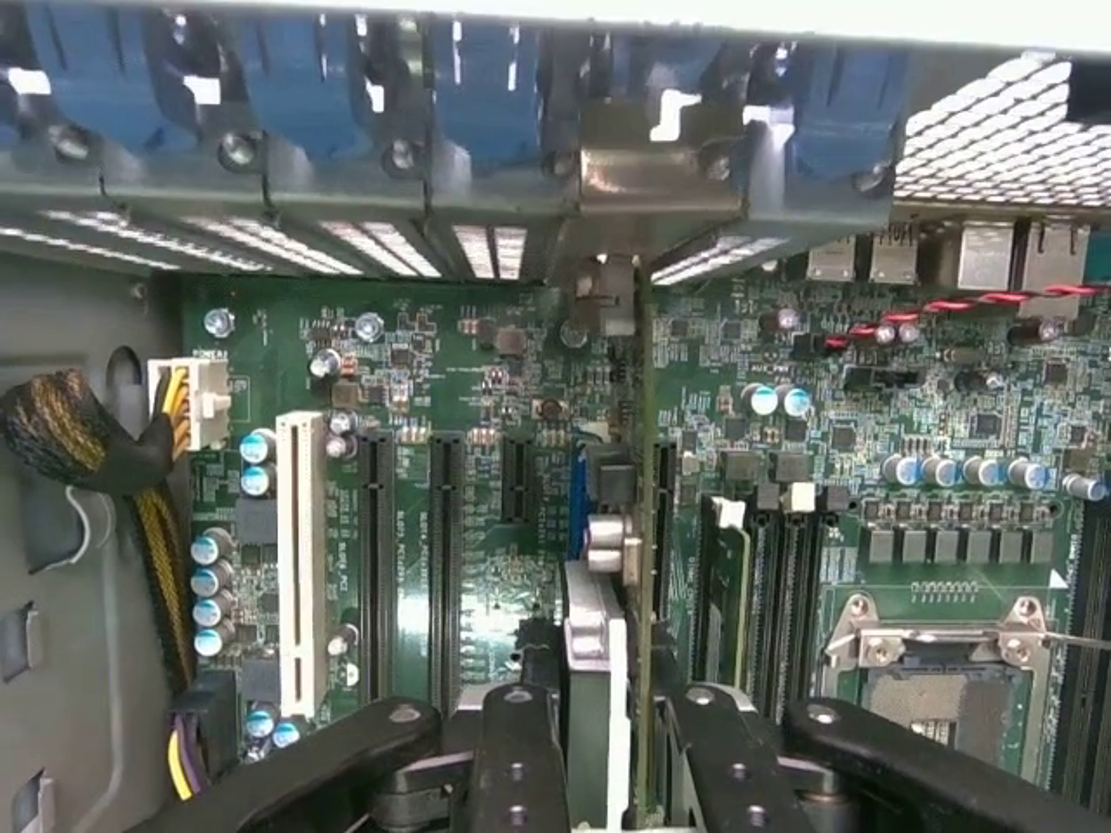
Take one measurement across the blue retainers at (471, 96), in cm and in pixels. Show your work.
Actual size ≈ 1.2 cm
Edges: (435, 98), (539, 93)
Size in the image = sqrt((539 - 435)^2 + (98 - 93)^2) = 104 px
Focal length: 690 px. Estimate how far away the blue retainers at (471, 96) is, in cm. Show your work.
Depth = focal length * actual size / size in the image = 690 * 1.2 / 104 = 8.0 cm
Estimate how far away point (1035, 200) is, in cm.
16.1
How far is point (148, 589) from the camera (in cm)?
19.0
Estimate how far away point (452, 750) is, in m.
0.099
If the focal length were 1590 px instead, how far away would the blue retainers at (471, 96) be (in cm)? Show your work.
Depth = focal length * actual size / size in the image = 1590 * 1.2 / 104 = 18.3 cm
